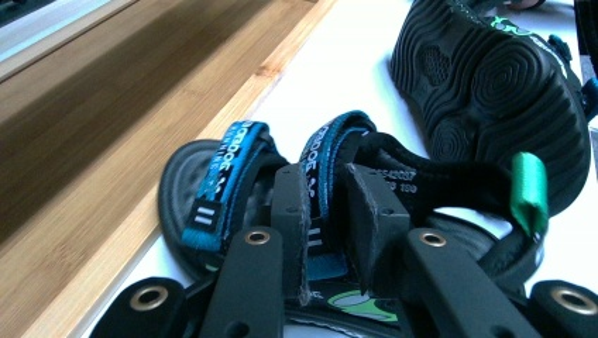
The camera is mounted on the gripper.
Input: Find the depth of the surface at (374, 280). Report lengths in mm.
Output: 78
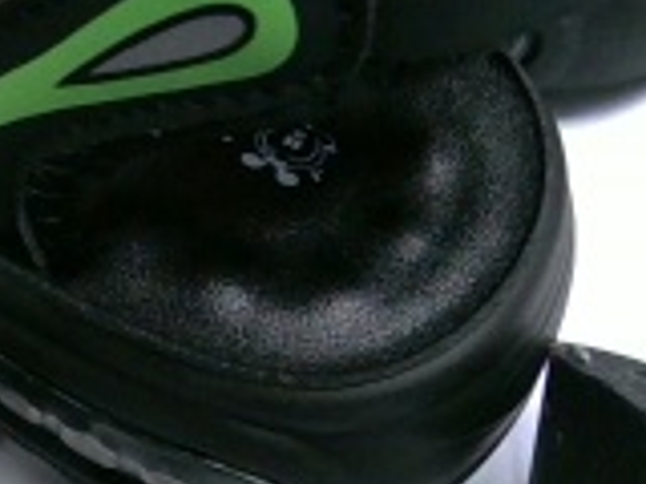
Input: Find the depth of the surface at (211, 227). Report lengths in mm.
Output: 96
